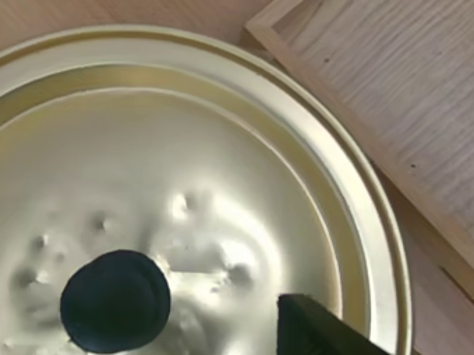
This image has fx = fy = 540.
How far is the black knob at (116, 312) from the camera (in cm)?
13.4
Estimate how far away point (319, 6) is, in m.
0.238
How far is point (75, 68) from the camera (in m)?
0.169
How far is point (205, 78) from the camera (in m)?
0.169
